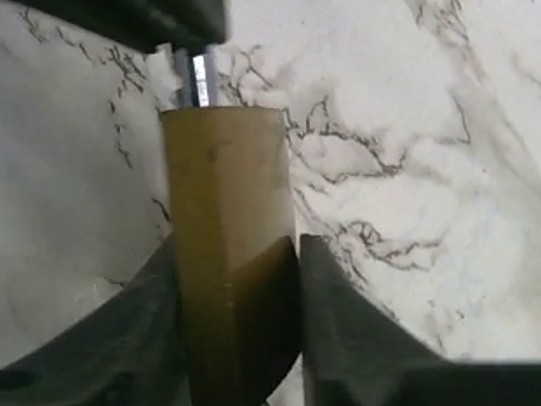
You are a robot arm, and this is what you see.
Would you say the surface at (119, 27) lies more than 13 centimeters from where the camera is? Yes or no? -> No
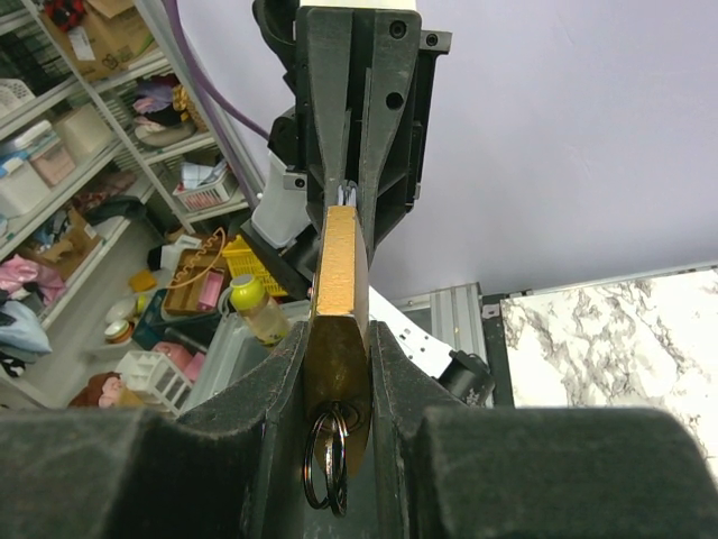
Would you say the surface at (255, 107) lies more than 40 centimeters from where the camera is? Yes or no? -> Yes
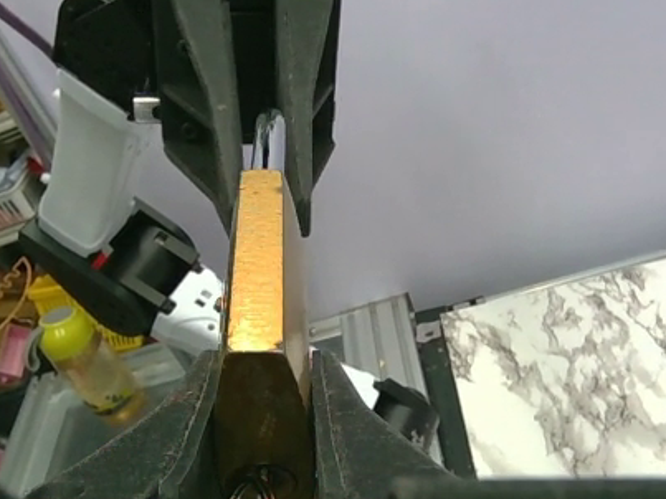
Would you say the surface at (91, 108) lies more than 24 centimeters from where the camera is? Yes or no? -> Yes
